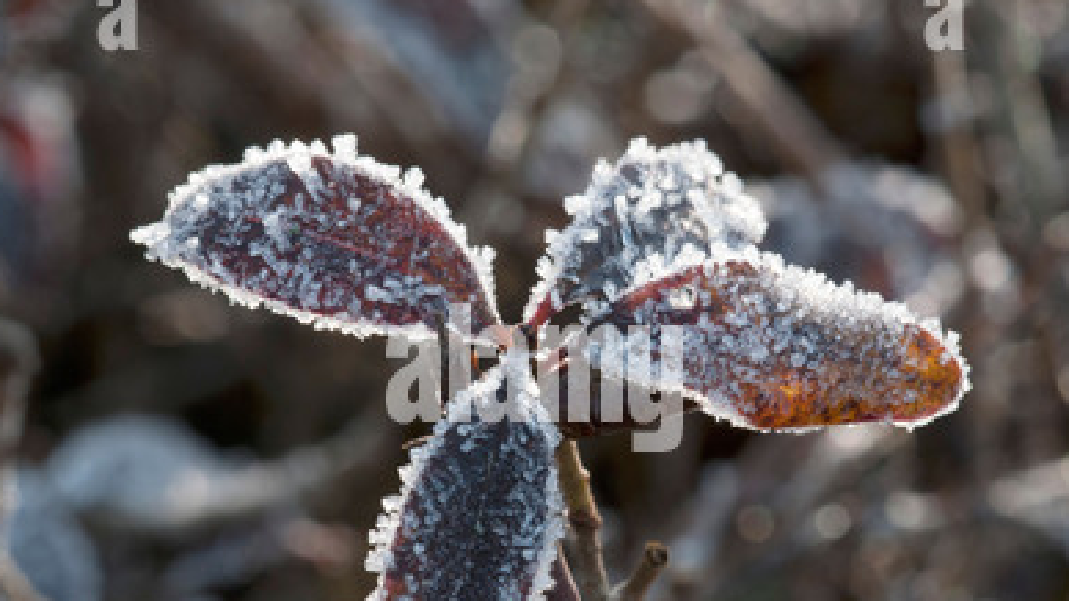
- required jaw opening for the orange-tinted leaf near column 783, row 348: 15 millimeters
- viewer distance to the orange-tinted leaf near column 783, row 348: 211 millimeters
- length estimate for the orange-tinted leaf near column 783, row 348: 34 millimeters
